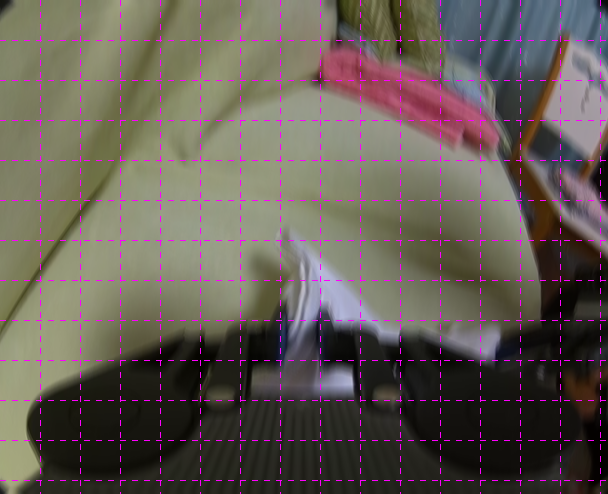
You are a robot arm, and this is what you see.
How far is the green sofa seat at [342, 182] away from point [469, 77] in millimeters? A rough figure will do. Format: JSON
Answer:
{"value_mm": 805}
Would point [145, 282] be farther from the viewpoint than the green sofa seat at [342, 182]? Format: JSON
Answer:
{"value": false}
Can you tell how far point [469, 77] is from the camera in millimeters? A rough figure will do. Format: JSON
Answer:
{"value_mm": 726}
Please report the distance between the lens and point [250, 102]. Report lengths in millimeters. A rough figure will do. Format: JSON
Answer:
{"value_mm": 484}
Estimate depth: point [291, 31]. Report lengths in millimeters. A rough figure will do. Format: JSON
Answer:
{"value_mm": 445}
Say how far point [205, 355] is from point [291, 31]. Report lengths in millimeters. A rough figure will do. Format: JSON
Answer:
{"value_mm": 592}
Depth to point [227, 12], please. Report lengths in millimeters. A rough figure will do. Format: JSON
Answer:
{"value_mm": 291}
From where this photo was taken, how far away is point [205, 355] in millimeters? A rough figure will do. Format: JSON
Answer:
{"value_mm": 87}
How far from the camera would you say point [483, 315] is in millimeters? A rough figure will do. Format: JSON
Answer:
{"value_mm": 280}
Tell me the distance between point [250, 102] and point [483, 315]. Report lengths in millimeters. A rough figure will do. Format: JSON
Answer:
{"value_mm": 517}
